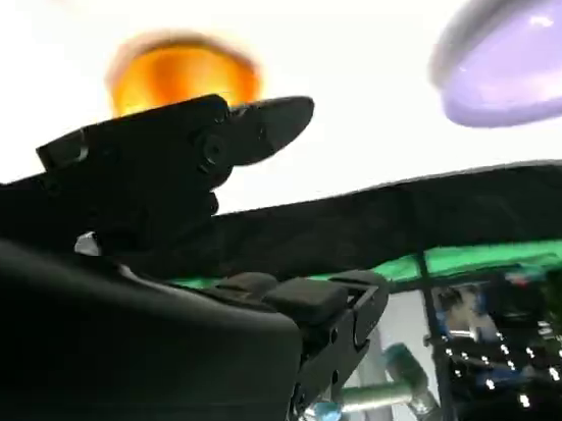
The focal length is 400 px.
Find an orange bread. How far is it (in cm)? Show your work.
Location: (183, 72)
Endpoints: (112, 82), (254, 69)
Size in pixels = sqrt((254 - 112)**2 + (82 - 69)**2) = 143 px
Real size ~ 9.5 cm
Distance = focal length * real size / size in pixels = 400 * 9.5 / 143 = 26.6 cm
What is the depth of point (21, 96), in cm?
26.6
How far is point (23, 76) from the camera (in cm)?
24.7
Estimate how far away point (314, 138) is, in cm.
40.0
